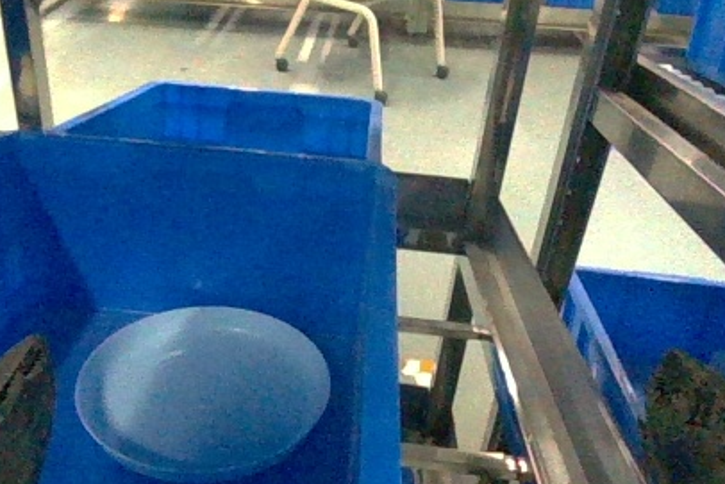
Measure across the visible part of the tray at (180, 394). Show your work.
Real span ≈ 18.4 cm
Opposite edges: (74, 394), (329, 394)
Span in pixels = 329 − 74 = 255 px
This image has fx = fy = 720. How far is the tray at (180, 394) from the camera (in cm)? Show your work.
Depth = focal length × real span / span in pixels = 720 × 18.4 / 255 = 52.0 cm
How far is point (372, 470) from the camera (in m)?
0.268
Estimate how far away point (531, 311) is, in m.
0.744
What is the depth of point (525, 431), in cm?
59.1
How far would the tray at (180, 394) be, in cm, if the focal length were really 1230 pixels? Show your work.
Depth = focal length × real span / span in pixels = 1230 × 18.4 / 255 = 88.8 cm
